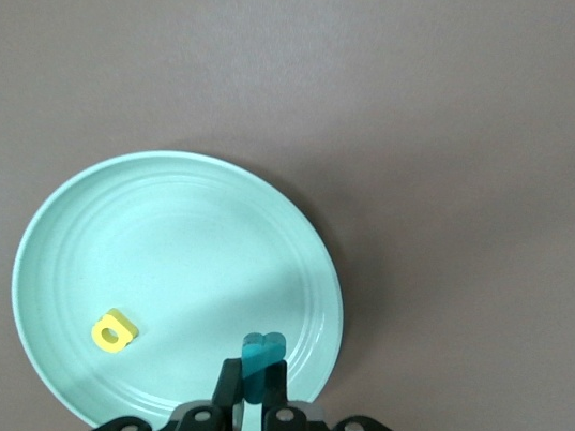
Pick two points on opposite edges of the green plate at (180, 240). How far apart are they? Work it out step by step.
Real size ≈ 19.2 cm
Edges: (14, 315), (329, 257)
Size in the image = √((329 - 14)² + (315 - 257)²) = 320 px
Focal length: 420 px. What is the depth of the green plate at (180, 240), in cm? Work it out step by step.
Distance = focal length · real size / size in the image = 420 · 19.2 / 320 = 25.2 cm
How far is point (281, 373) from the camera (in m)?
0.147
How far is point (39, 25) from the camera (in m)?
0.232
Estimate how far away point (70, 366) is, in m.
0.270
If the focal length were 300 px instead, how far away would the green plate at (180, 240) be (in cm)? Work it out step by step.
Distance = focal length · real size / size in the image = 300 · 19.2 / 320 = 18.0 cm
